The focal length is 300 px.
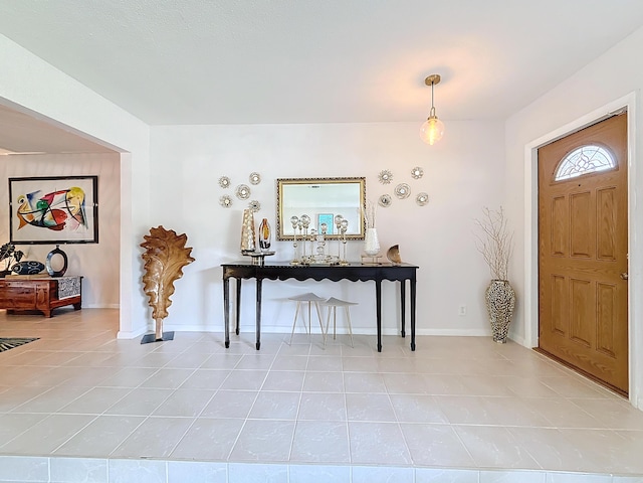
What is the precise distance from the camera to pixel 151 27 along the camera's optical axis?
1806mm

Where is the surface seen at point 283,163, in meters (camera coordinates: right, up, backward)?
(-0.43, 0.89, -3.39)

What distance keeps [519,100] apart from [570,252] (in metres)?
1.46

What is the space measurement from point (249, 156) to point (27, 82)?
1.82 meters

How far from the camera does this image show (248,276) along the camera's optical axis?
2914mm

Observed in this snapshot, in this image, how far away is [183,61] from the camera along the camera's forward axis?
2162 mm

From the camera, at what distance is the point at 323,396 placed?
2.00 meters

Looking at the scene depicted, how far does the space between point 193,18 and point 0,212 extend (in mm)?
5360

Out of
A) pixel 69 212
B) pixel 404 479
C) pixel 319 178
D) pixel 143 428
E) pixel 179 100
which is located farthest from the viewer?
pixel 69 212

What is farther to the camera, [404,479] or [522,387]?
[522,387]

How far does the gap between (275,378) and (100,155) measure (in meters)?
4.68

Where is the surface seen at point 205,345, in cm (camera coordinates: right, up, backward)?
(-118, -106, -301)

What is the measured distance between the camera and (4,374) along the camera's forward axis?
7.68ft

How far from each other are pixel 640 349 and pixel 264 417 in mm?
2360

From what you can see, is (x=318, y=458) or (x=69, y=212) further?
(x=69, y=212)

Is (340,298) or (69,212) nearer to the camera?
(340,298)

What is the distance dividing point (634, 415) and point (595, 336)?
622 mm

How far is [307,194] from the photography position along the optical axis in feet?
11.0

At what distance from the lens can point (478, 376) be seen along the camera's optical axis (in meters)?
2.31

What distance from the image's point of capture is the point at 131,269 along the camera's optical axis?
3.28 m

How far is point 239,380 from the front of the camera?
7.33 ft

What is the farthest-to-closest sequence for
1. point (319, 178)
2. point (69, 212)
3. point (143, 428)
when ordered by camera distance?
1. point (69, 212)
2. point (319, 178)
3. point (143, 428)

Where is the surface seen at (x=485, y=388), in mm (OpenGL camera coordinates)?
(1173, -1051, -2119)
